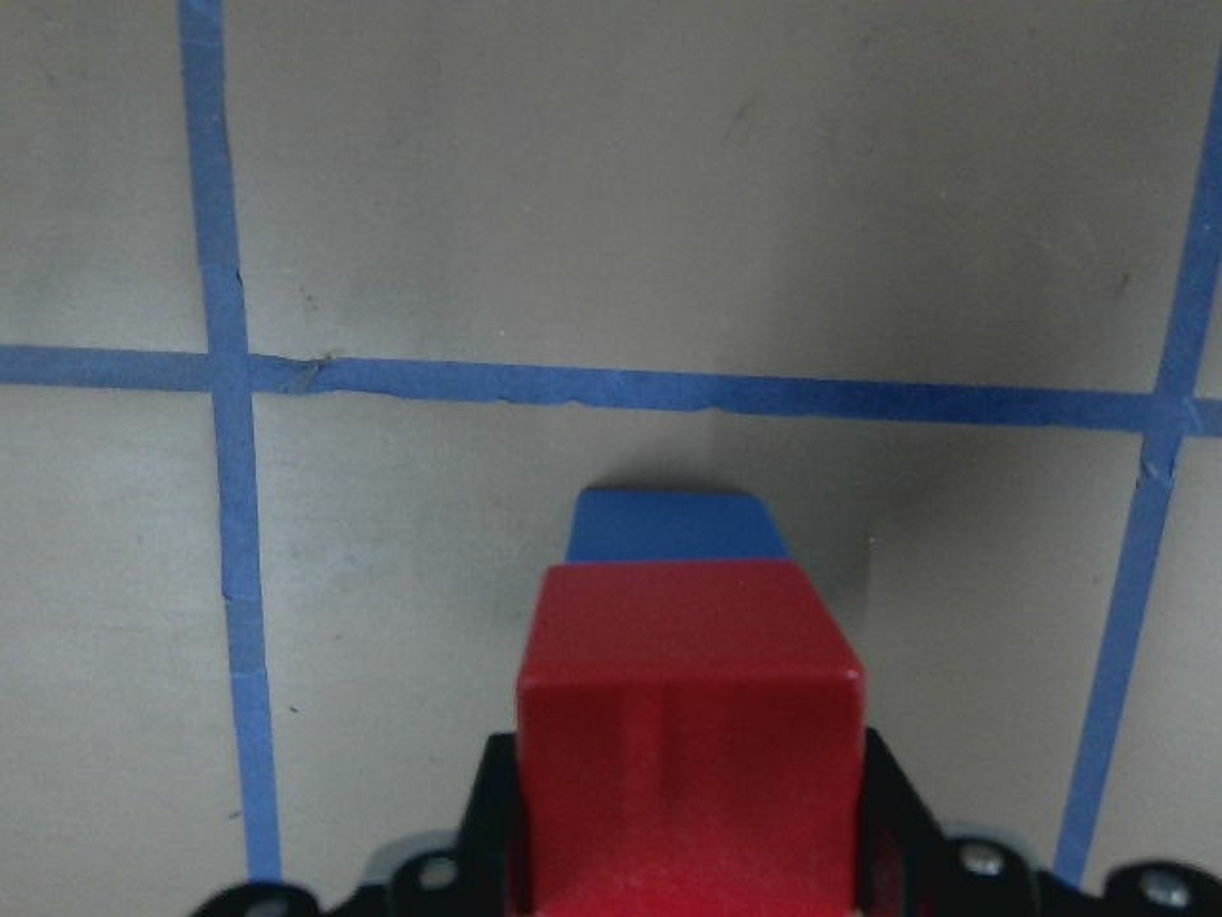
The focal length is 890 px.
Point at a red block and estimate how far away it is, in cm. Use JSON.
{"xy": [686, 736], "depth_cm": 12.9}
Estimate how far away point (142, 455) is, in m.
0.229
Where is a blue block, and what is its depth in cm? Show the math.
Position in the image: (678, 524)
Endpoints: (573, 524), (773, 521)
Span in pixels = √((773 − 573)² + (524 − 521)²) = 200 px
Actual span ≈ 4.9 cm
Depth = focal length × actual span ÷ span in pixels = 890 × 4.9 ÷ 200 = 21.8 cm
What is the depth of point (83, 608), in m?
0.241
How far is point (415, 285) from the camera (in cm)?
21.6
